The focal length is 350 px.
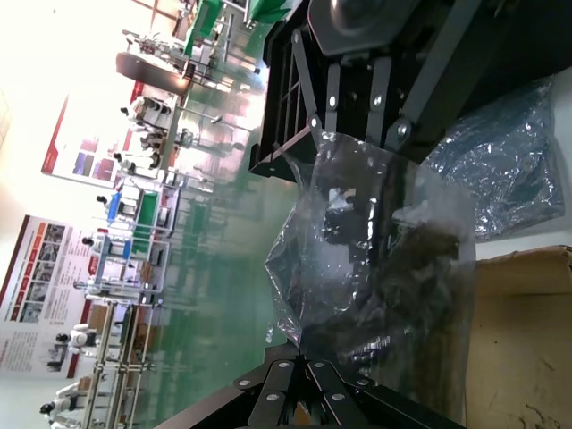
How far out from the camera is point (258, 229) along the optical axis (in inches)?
128.90

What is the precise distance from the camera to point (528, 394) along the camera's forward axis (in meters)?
0.330

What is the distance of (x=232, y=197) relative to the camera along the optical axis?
417.5 centimetres

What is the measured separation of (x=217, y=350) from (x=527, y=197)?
140.22 inches

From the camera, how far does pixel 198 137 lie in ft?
21.372

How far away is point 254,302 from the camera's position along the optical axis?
3010 mm

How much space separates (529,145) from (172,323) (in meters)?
5.736

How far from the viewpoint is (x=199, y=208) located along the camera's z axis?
5.472m

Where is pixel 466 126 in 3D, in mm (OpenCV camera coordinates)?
(232, -110, 442)

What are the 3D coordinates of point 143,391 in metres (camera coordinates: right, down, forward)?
(-2.444, 3.124, 6.059)

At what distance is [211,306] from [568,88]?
400.3 centimetres

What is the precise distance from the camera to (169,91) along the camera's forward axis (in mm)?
7566

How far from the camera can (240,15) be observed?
228.89 inches

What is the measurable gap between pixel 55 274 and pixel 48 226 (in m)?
0.929

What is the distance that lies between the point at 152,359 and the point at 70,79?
570.9 cm

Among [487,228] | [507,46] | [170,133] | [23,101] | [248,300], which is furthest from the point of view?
[23,101]

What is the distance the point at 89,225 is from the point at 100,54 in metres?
3.558

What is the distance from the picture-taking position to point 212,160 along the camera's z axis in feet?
17.654

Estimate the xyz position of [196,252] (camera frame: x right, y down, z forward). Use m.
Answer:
(-1.269, 0.576, 5.095)

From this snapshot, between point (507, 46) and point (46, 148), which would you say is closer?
point (507, 46)

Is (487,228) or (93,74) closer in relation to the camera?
(487,228)

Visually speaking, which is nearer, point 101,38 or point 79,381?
point 79,381

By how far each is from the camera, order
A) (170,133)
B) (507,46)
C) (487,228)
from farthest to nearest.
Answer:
(170,133), (487,228), (507,46)
